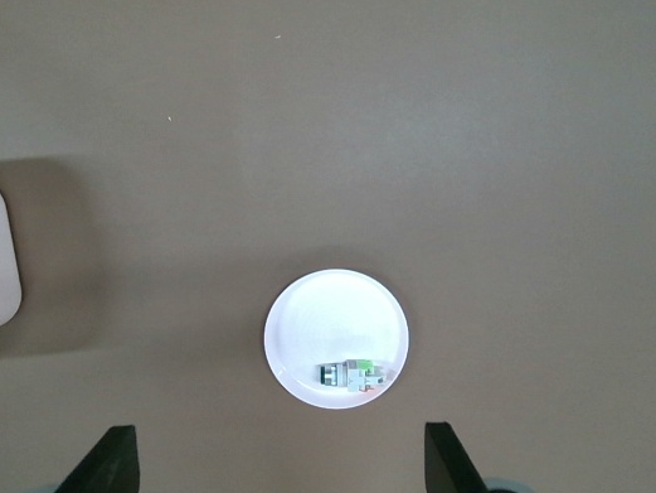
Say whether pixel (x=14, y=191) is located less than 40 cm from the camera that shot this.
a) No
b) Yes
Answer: a
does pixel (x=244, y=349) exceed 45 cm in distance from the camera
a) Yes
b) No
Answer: a
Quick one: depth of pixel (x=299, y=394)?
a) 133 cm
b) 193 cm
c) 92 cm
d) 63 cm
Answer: d
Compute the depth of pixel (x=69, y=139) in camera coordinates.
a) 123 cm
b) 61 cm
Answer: b
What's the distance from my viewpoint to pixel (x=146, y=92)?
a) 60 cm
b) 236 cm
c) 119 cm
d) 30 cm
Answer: a
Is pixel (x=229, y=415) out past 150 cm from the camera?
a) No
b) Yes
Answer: a
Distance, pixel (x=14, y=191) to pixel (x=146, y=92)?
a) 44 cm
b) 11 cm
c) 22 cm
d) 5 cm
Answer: c
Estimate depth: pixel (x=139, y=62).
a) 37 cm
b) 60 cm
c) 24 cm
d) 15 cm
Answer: b
